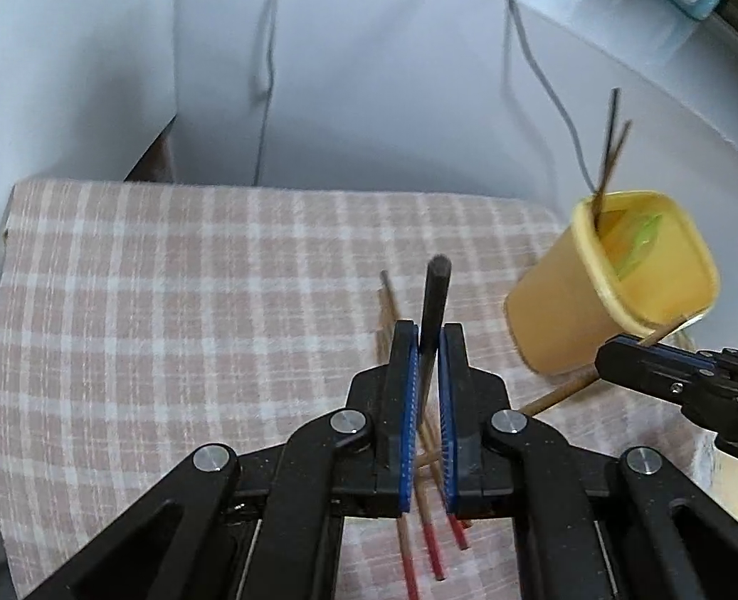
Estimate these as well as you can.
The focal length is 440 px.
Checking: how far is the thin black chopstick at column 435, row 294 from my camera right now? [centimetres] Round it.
11

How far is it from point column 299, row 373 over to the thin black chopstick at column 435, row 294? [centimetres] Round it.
22

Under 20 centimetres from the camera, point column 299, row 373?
nope

